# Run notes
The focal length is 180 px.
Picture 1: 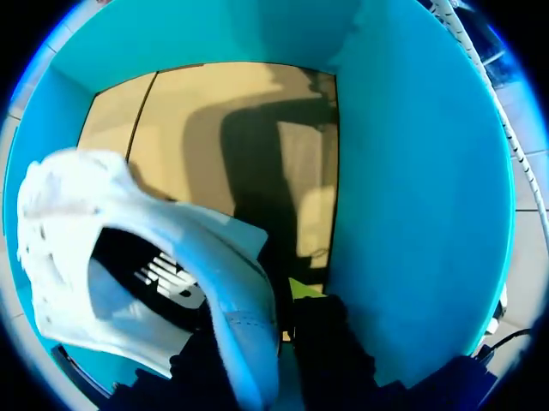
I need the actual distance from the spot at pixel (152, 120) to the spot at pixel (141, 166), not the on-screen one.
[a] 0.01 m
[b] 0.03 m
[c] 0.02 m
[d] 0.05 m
d
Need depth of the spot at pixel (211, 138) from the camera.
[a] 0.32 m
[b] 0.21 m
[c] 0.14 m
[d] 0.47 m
c
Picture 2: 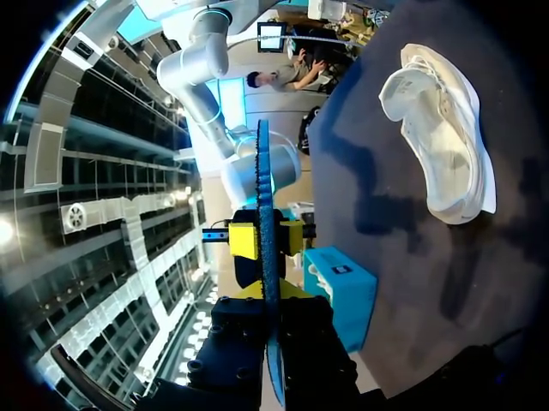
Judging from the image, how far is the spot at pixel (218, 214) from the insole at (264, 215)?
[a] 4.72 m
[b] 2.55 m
b
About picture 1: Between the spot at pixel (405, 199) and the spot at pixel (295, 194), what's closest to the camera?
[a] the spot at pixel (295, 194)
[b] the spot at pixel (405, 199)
b
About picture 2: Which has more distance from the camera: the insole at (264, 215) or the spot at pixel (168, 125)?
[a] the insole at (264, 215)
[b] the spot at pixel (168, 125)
b
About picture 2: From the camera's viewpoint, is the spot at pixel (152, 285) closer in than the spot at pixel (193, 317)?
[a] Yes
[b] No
a
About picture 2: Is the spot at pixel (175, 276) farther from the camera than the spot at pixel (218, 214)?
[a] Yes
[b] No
a
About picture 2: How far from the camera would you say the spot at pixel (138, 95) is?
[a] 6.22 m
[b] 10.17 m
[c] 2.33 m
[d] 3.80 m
d
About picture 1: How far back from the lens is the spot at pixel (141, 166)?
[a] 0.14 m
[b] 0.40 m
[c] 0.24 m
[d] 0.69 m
a
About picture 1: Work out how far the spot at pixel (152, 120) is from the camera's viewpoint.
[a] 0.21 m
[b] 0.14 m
b
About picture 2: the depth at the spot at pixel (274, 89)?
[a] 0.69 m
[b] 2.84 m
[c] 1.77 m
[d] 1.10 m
c
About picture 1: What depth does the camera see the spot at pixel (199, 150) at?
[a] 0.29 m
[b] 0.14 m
b
